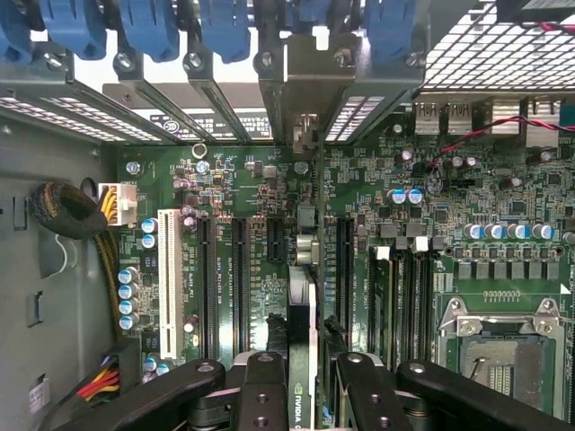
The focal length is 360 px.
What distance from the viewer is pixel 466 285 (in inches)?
8.30

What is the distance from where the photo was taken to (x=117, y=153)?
8.27 inches

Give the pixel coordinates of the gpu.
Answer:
(302, 314)

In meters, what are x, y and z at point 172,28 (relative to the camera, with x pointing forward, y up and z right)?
(0.091, 0.050, -0.030)

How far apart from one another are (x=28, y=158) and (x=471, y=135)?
0.699 feet

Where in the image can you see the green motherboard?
[260,197]

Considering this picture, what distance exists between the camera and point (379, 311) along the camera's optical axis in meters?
0.21

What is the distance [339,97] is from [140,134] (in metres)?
0.11

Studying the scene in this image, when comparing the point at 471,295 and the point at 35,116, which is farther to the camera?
the point at 471,295

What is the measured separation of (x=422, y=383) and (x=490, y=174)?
159 millimetres

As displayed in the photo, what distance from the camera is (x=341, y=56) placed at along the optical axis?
0.327 ft

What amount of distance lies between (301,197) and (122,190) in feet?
0.33

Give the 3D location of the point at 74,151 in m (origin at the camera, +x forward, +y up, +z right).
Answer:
(0.181, 0.035, -0.110)

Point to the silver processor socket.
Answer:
(503, 350)

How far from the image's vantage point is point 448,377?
94 mm

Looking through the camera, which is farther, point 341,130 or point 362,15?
point 341,130

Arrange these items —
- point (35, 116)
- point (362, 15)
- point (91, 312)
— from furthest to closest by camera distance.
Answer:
point (91, 312) → point (35, 116) → point (362, 15)

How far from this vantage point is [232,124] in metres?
0.16

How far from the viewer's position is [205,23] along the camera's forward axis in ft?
0.29

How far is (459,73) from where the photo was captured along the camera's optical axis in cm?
15.0
